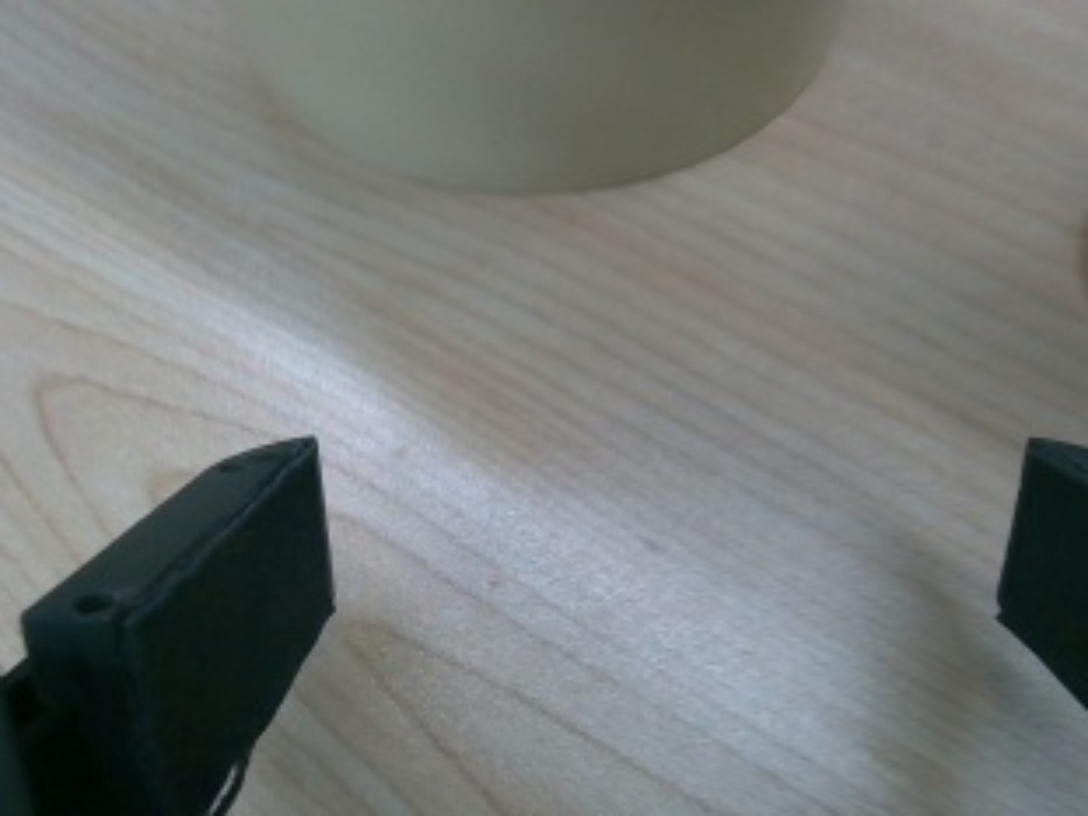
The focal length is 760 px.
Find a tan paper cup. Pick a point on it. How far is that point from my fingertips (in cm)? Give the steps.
Where the fingertips would meet: pixel (659, 464), depth ≈ 11.2 cm
Tan paper cup: pixel (491, 96), depth ≈ 12.5 cm
Forward = object depth − fingertip depth = 12.5 − 11.2 = 1.3 cm
Right of the fingertips ≈ -2.7 cm
Down from the fingertips ≈ -6.0 cm
Distance = √(forward² + right² + down²) = √(1.3² + (-2.7)² + (-6.0)²) = 6.7 cm
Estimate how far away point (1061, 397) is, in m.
0.125
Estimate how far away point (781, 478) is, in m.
0.118
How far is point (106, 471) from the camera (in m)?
0.117
